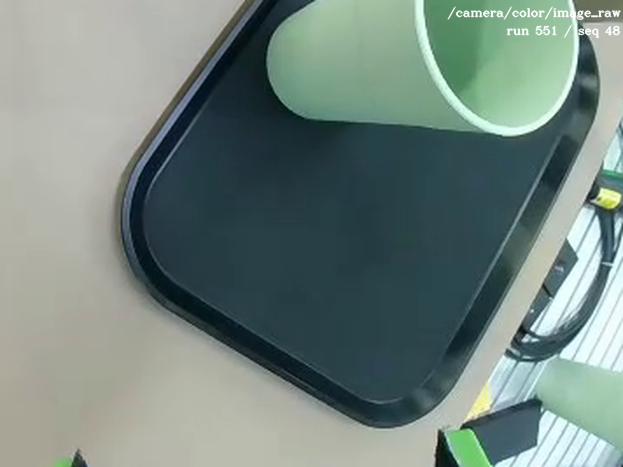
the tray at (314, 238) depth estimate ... 15 inches
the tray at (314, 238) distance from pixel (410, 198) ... 3 inches
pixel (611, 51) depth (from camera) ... 19 inches
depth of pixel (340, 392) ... 16 inches
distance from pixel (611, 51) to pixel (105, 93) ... 16 inches
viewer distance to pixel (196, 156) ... 13 inches
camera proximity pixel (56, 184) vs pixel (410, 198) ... pixel (56, 184)
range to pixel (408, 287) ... 16 inches
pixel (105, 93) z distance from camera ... 12 inches
